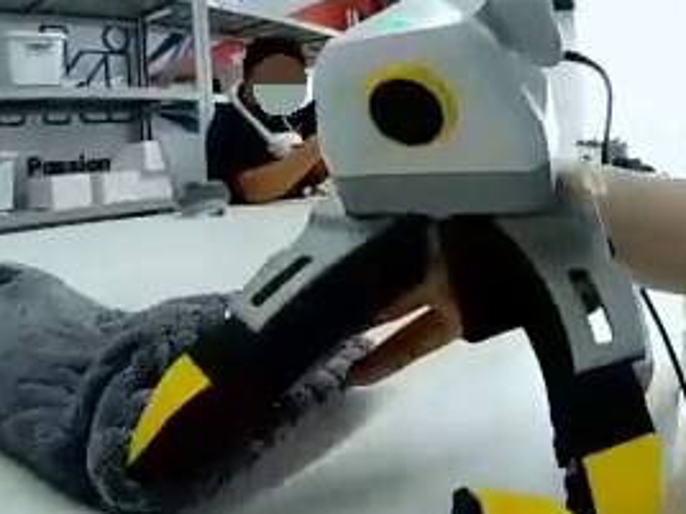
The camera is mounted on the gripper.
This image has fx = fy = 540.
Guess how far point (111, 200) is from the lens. 104.4 inches
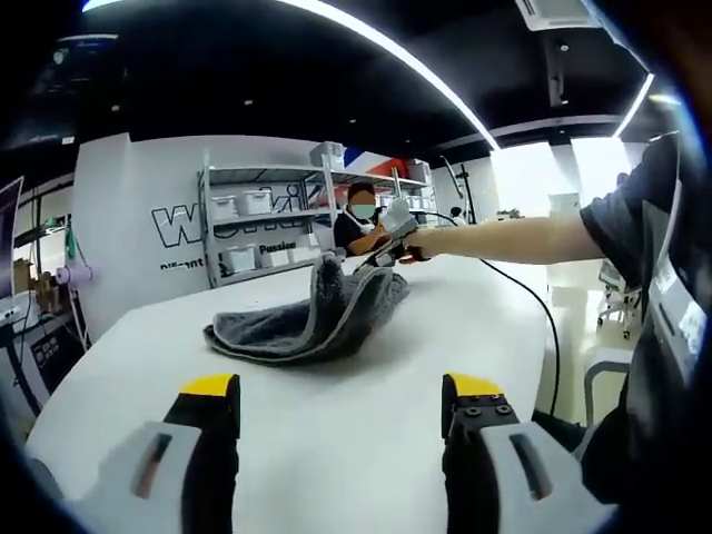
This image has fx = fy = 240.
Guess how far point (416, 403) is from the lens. 5.9 inches
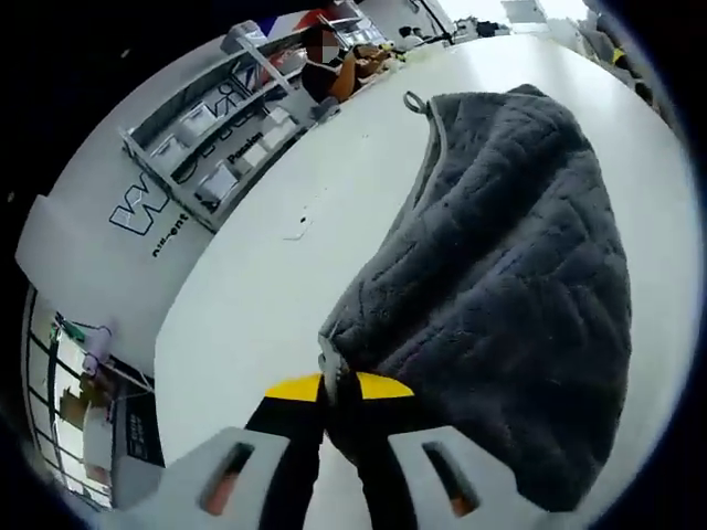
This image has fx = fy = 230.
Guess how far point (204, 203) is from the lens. 78.1 inches
